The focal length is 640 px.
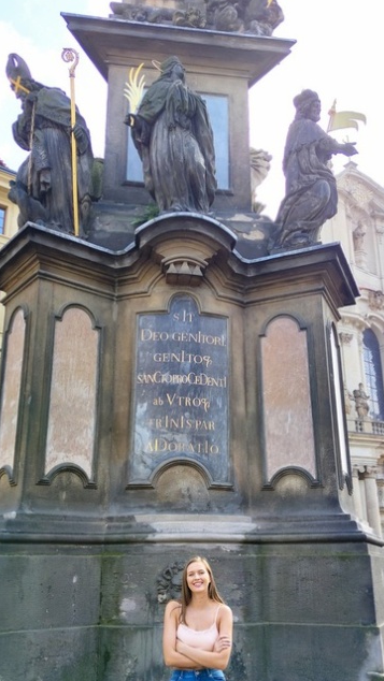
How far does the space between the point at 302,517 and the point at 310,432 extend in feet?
2.62

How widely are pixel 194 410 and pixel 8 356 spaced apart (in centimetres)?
199

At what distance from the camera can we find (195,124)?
6.80 m

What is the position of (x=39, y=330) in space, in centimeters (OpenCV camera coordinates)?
(-139, -9, 587)

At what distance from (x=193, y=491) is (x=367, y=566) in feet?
5.31

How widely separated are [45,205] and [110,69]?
263 cm

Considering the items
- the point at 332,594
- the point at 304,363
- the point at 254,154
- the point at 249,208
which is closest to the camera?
the point at 332,594

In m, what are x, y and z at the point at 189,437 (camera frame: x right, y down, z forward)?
(-0.02, 0.90, 5.92)

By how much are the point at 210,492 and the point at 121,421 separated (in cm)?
106

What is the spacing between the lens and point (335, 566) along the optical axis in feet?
17.1

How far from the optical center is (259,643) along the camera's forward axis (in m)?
5.17

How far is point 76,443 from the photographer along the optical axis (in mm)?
5742

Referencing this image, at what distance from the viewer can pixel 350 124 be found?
9058 mm

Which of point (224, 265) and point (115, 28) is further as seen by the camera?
point (115, 28)

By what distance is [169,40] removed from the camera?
8.15m

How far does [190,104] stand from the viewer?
672cm

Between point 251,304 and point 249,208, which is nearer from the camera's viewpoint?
point 251,304

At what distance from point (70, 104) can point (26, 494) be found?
4187mm

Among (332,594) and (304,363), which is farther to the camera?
(304,363)

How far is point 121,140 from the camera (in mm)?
7904

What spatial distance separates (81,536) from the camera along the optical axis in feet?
17.3

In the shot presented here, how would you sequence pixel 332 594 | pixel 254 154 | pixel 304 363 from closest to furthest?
pixel 332 594 → pixel 304 363 → pixel 254 154

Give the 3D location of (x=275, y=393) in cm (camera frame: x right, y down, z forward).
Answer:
(82, 52, 623)
